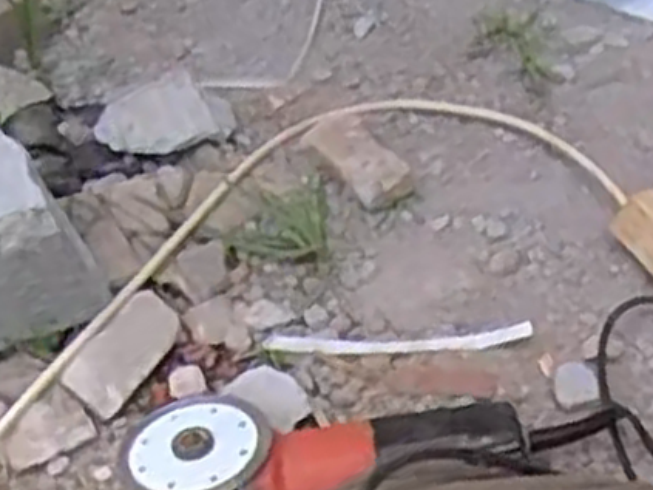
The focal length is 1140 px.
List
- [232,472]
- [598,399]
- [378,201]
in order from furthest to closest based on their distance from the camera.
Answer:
[378,201]
[598,399]
[232,472]

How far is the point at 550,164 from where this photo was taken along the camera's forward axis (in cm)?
104.0

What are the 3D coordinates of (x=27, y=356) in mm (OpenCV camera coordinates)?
(-235, 87, 890)

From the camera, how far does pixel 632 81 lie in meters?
1.09

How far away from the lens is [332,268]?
972 mm

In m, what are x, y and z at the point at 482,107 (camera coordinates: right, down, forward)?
(0.148, -0.131, 1.097)

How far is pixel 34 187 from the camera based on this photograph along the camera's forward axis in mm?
807

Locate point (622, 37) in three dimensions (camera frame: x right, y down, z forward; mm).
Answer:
(288, -202, 1131)

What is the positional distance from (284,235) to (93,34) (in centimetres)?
33.4

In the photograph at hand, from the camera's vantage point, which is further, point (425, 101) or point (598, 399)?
point (425, 101)

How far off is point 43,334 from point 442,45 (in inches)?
20.02

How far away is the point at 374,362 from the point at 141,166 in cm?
29.5

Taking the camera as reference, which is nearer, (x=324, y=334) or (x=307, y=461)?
(x=307, y=461)

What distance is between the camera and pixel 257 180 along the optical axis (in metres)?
1.02

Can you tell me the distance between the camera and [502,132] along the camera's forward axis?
1.07 metres

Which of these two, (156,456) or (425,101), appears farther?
(425,101)

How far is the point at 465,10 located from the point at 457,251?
323mm

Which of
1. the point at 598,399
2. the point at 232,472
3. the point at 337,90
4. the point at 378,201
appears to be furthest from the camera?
the point at 337,90

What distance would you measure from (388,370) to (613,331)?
0.580ft

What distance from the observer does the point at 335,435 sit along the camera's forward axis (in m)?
0.82

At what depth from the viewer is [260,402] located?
2.870 feet

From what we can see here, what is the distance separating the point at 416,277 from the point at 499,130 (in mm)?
191

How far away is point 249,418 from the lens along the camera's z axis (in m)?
0.82
